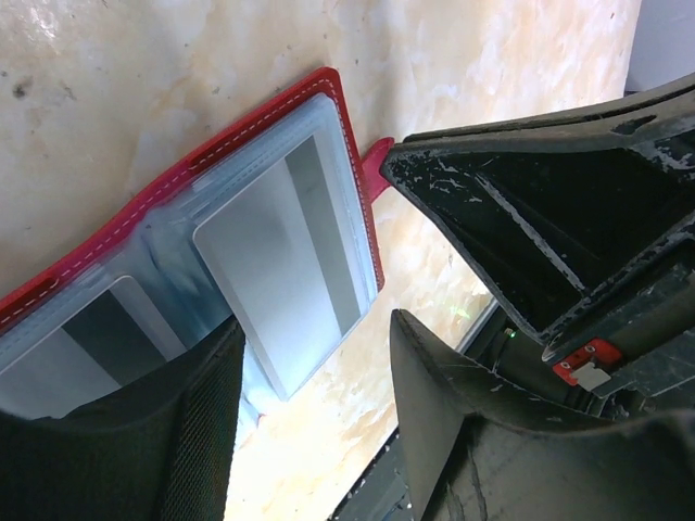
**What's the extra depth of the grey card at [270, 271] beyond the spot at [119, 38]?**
Depth difference is 4.5 cm.

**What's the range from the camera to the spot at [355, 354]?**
Approximately 22.9 cm.

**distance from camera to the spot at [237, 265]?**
It's 13.5 cm away.

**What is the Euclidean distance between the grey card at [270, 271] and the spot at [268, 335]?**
Somewhere around 2.4 cm.

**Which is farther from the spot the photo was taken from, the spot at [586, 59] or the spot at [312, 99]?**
That's the spot at [586, 59].

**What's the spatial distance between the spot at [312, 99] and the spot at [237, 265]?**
Best guess: 5.7 cm.

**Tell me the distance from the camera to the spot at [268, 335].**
Estimated at 15.7 cm.

